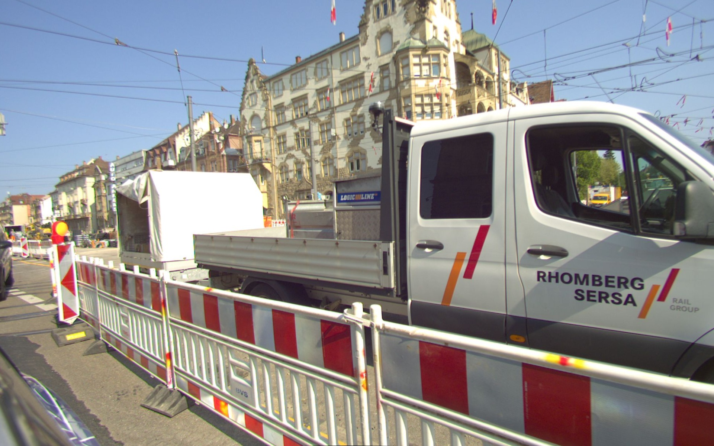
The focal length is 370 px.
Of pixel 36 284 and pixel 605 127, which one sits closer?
pixel 605 127

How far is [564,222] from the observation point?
8.02 feet

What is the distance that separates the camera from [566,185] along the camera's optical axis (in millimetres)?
2378

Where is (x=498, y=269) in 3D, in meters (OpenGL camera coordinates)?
(1.08, -0.34, -2.70)

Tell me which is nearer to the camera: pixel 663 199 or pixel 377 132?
pixel 663 199

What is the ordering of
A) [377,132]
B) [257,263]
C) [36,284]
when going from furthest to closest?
[36,284], [257,263], [377,132]

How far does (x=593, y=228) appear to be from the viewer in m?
2.35

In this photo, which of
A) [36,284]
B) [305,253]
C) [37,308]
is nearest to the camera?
[305,253]

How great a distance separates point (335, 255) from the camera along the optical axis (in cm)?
359

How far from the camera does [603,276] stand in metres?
2.33

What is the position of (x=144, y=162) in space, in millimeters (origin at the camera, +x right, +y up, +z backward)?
(-41647, 11500, -74660)

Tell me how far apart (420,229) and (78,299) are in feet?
25.4

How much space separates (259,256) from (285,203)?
827 millimetres

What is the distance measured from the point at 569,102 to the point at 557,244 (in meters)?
0.93

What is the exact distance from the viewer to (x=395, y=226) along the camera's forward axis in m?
3.21

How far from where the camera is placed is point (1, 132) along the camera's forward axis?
51.5 ft

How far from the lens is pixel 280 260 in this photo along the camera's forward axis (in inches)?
162

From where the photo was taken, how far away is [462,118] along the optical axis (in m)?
2.95

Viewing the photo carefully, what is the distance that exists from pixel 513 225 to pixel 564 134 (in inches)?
26.7

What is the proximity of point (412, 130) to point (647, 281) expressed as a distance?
199 centimetres

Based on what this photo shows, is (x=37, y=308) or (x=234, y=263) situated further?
(x=37, y=308)

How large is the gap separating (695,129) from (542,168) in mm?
792

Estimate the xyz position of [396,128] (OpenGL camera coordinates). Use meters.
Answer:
(0.39, 0.78, -3.19)
